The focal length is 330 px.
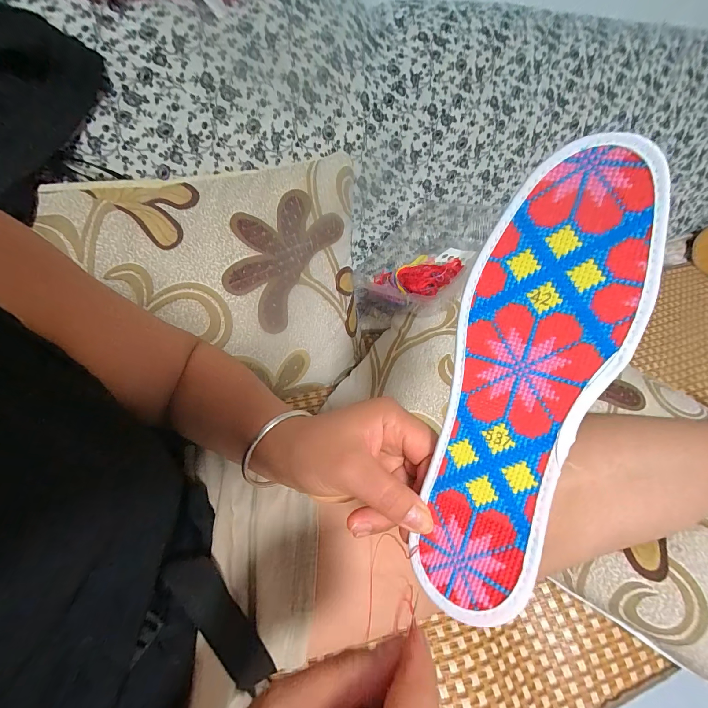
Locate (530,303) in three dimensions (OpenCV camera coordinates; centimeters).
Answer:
(9.5, -2.7, 17.8)

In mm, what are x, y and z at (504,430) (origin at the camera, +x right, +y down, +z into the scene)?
(81, 41, 178)

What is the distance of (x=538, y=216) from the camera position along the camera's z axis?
0.574ft

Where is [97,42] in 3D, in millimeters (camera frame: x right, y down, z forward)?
(-306, -371, 392)

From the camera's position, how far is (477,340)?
0.617 feet

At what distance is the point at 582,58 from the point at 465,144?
0.303 meters

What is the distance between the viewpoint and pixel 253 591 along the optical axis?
0.977 feet

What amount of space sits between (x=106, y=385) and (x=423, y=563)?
24.3cm

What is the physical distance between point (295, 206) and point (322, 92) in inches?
7.17

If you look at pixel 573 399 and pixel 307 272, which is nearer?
pixel 573 399

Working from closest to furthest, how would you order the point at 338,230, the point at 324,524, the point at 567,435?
the point at 567,435 → the point at 324,524 → the point at 338,230

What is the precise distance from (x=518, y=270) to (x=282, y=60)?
47.5cm

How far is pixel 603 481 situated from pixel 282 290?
1.359ft

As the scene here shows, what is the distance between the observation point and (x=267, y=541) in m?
0.315

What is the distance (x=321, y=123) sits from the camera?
0.484 meters

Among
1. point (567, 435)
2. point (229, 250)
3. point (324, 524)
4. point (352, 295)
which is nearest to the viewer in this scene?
point (567, 435)

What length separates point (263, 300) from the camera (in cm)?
41.6

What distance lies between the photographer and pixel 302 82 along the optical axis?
455mm

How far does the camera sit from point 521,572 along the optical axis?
6.38 inches

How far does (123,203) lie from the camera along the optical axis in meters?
0.396

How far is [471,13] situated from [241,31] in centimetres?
42.5

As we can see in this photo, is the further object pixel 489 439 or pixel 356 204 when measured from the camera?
pixel 356 204

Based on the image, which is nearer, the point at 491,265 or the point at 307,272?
the point at 491,265
